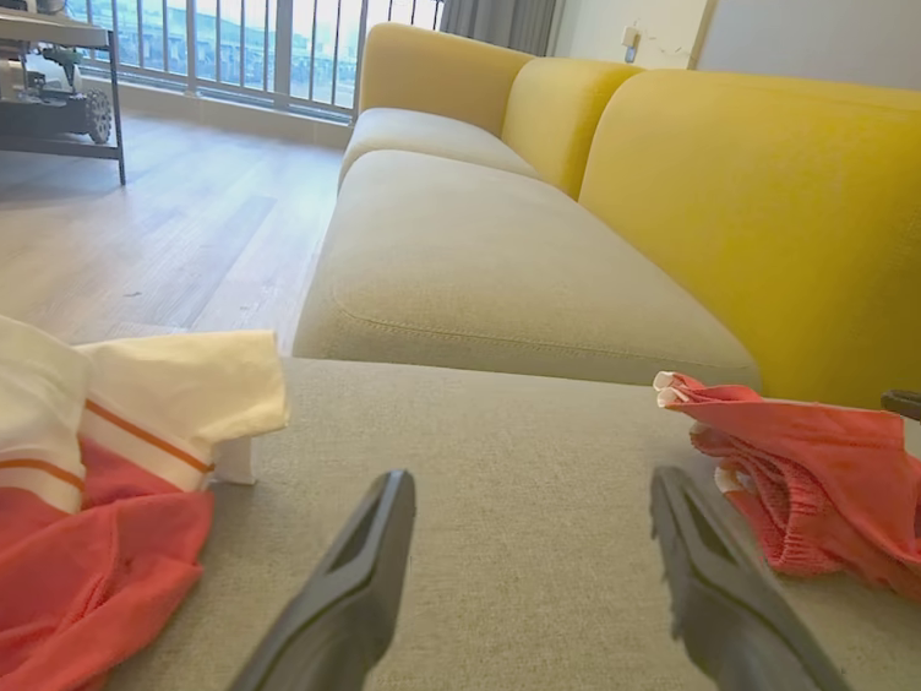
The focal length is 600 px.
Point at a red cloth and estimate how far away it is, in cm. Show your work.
Position in the image: (851, 511)
Opposite edges: (839, 570), (877, 411)
Size in pixels = √((877 - 839)² + (570 - 411)²) = 163 px
Physical size ≈ 8.7 cm
Depth = focal length · physical size / size in pixels = 600 · 8.7 / 163 = 32.0 cm
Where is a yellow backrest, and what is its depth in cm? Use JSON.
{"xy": [867, 217], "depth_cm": 68.4}
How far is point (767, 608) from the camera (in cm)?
7.7
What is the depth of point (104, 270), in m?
1.37
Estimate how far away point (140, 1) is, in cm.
305.5
